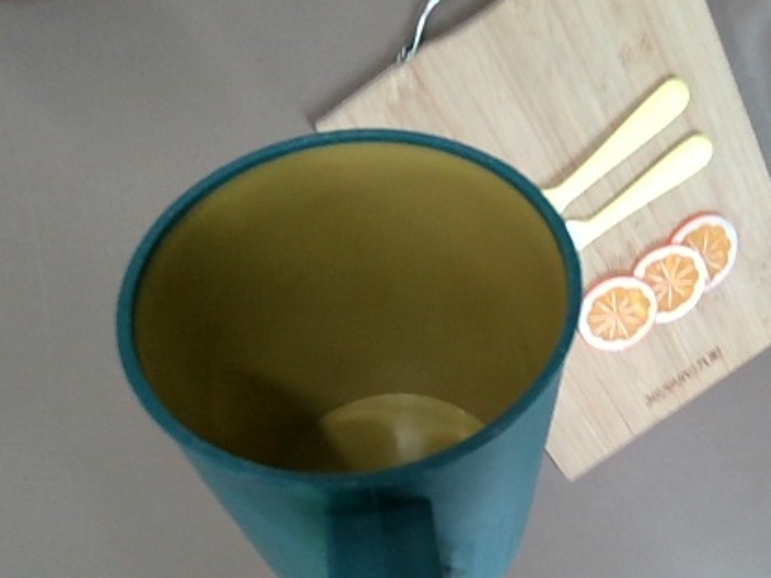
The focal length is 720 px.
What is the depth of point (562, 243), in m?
0.14
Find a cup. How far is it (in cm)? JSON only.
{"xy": [349, 314], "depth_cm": 20.2}
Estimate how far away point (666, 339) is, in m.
0.54
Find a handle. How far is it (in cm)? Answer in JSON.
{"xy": [666, 102], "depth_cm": 44.8}
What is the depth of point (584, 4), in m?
0.42
